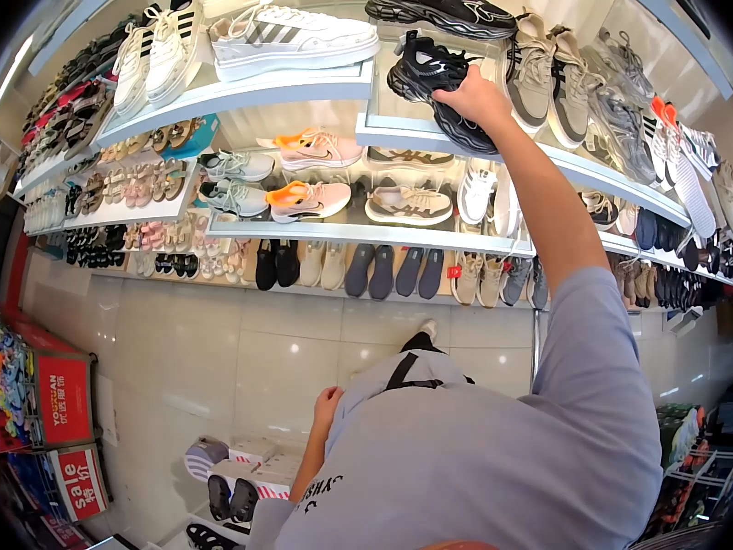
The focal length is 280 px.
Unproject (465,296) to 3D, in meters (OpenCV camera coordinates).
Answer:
(0.447, 0.094, 1.213)

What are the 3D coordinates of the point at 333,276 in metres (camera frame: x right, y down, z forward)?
(-0.147, 0.006, 1.236)

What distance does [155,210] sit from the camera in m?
0.751

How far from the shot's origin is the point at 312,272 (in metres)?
1.257

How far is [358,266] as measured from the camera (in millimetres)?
1230

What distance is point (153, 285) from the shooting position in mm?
1596

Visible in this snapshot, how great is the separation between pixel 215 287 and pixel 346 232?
3.331 ft

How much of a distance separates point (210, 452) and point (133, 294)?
144.5cm

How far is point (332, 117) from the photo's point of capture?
858mm

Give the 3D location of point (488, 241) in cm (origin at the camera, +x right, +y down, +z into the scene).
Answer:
(38.8, -10.9, 83.6)

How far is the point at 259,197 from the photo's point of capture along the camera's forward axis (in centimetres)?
83.9

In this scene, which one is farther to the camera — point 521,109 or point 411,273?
point 411,273

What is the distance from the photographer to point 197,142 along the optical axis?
72.5 centimetres

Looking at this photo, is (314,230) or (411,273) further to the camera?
(411,273)

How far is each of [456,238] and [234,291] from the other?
1.256 m

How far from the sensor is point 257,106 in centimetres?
82.2

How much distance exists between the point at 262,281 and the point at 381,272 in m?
0.547

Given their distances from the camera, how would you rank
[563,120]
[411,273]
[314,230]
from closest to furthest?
[563,120] < [314,230] < [411,273]

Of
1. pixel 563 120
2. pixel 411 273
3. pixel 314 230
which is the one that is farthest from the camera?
pixel 411 273

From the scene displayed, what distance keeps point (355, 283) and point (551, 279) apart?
0.969 m

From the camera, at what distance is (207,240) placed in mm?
1075

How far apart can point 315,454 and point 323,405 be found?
140 mm
